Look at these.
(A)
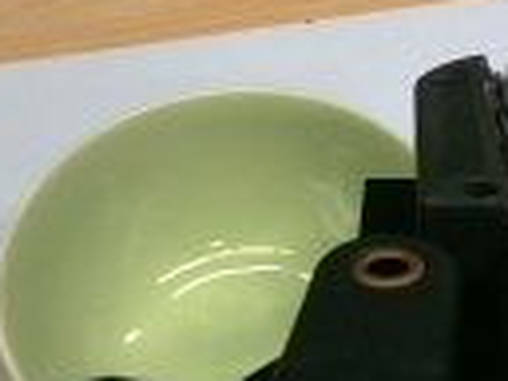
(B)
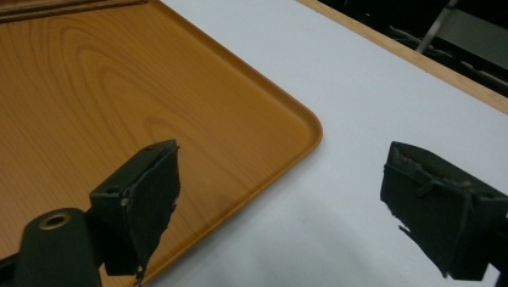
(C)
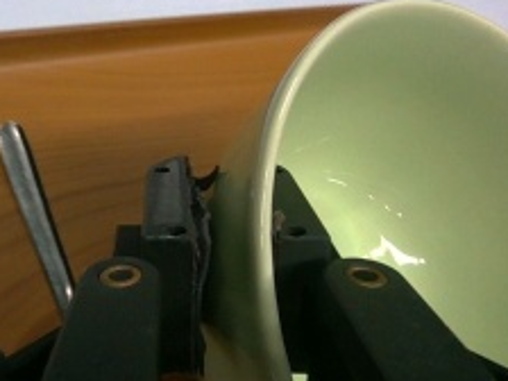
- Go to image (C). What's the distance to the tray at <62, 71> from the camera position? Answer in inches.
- About 7.1 inches.
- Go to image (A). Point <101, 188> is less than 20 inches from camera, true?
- yes
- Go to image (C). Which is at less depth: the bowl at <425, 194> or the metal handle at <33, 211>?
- It's the metal handle.
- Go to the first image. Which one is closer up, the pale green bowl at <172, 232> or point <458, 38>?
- The pale green bowl at <172, 232>.
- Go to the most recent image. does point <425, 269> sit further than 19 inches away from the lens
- no
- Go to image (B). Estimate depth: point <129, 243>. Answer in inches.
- Roughly 2.6 inches from the viewpoint.
